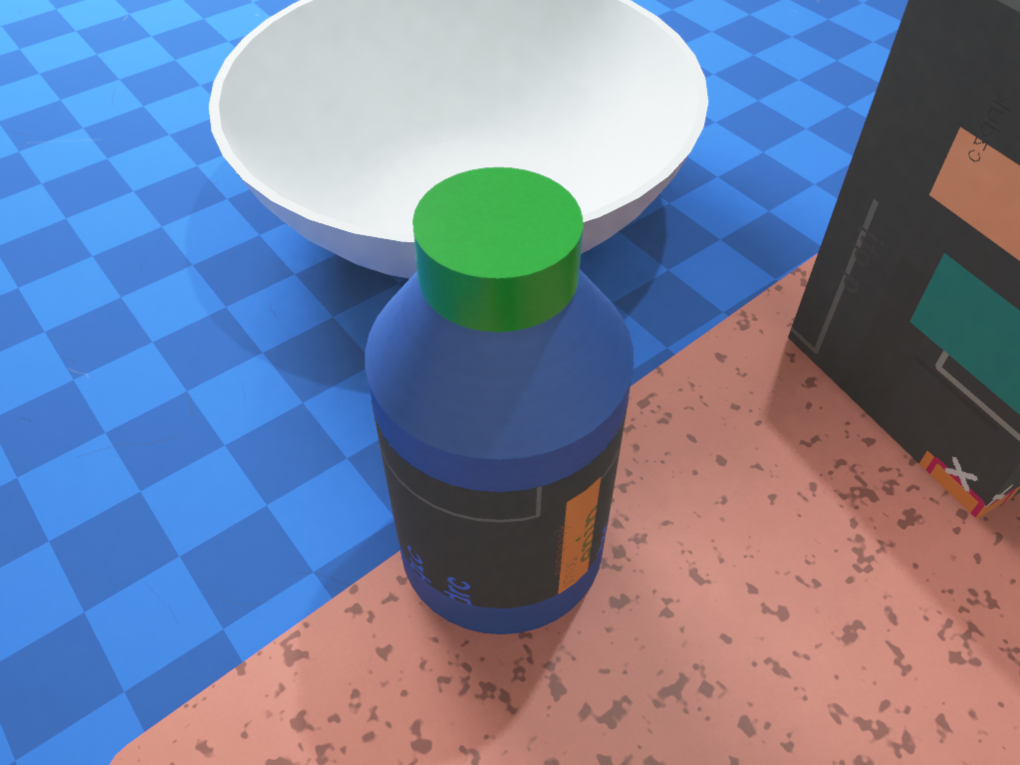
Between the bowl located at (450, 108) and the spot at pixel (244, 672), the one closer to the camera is the spot at pixel (244, 672).
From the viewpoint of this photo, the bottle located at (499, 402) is 6.3 inches away.
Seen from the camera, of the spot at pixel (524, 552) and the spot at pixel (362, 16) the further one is the spot at pixel (362, 16).
